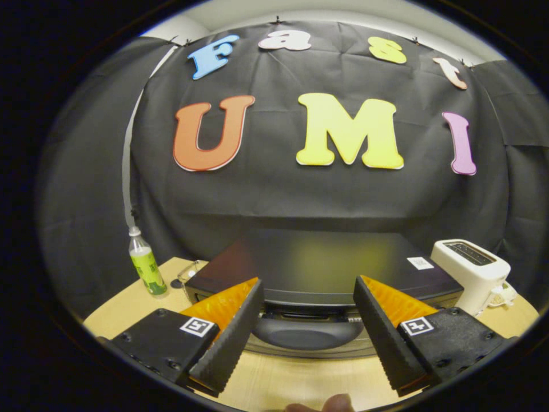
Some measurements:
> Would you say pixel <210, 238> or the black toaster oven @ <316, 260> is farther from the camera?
Pixel <210, 238> is the farther one.
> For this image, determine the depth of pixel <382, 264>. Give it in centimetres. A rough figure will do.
Close to 20 centimetres.
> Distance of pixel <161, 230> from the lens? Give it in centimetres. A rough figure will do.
The depth is 64 centimetres.
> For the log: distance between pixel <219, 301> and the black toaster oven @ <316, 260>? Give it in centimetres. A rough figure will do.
About 16 centimetres apart.
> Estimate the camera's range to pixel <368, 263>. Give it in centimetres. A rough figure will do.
I'd estimate 21 centimetres.
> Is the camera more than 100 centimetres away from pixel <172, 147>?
No.
